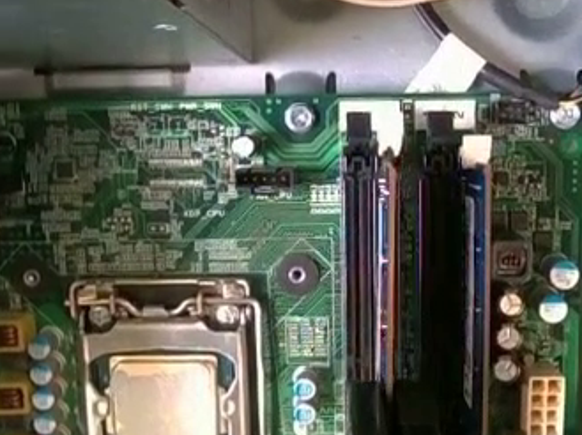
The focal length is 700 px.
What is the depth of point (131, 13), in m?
0.108
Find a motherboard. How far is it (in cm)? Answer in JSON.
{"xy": [41, 306], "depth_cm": 19.7}
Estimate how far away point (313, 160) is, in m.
0.191
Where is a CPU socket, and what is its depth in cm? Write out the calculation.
Position in the image: (176, 386)
Edges: (83, 392), (263, 370)
Apparent size = sqrt((263 - 83)^2 + (392 - 370)^2) = 181 px
Real size: about 5.1 cm
Distance from the camera = focal length * real size / apparent size = 700 * 5.1 / 181 = 19.7 cm
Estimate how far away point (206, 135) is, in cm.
19.1
